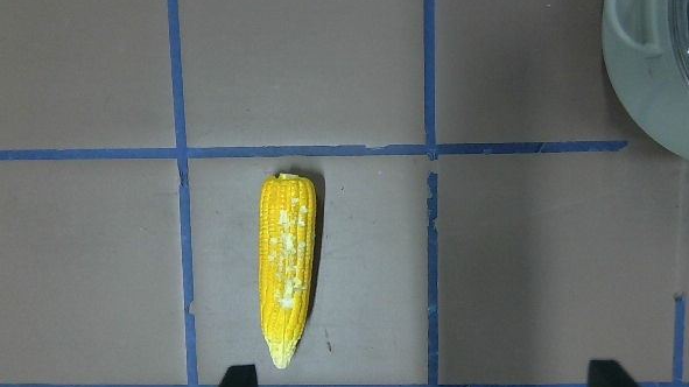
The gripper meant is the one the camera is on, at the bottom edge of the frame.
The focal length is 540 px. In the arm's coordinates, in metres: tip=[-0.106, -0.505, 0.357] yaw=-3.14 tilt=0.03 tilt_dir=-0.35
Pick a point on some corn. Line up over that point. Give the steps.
Corn: pixel (288, 196)
Spot straight below the gripper: (399, 204)
Gap right in the image ≈ -0.100 m
Gap up in the image ≈ 0.014 m
Image right, in the arm's axes = (cos(yaw), sin(yaw)) = (cos(-3.14), sin(-3.14)) = (-1.000, -0.002)
Image up, in the arm's axes = (-sin(yaw), cos(yaw)) = (0.002, -1.000)
Move = gap right · image right + gap up · image up = -0.100 · (-1.000, -0.002) + 0.014 · (0.002, -1.000) = (0.100, -0.014) m
Goal = tip + move = (-0.106, -0.505) + (0.100, -0.014) = (-0.006, -0.519) m
Distance to move = √(0.100² + (-0.014)²) = 0.101 m
Lined up before moving (within 0.02 m)? 0.101 ≥ 0.02, so no
